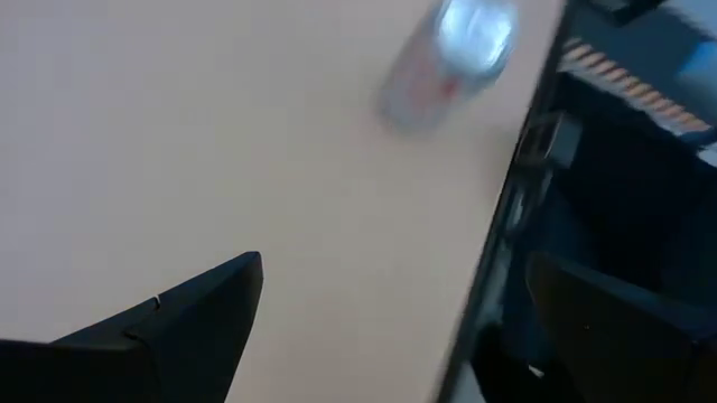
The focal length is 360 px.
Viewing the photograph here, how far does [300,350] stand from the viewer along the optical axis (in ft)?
1.121

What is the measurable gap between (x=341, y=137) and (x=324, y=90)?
0.176ft

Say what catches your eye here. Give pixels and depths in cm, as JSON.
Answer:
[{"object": "red can", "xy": [449, 62], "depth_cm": 25.6}]

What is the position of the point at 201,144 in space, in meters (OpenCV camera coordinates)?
(-0.150, -0.056, 0.336)

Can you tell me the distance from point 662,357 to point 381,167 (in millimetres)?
342

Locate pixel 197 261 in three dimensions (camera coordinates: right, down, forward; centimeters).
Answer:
(-14.6, 5.0, 32.1)

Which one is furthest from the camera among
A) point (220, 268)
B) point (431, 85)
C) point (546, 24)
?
point (546, 24)

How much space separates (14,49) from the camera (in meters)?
0.295

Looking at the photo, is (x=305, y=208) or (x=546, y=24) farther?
(x=546, y=24)

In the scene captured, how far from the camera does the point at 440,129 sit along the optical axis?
0.433 meters

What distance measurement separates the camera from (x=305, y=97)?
37.8cm

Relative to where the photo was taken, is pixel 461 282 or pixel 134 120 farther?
pixel 461 282

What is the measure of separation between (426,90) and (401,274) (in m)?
0.193

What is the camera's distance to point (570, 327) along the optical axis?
0.288 feet

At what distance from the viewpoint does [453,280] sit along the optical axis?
410 millimetres

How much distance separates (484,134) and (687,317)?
416mm

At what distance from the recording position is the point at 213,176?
336 mm

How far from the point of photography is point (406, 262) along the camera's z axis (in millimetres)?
393
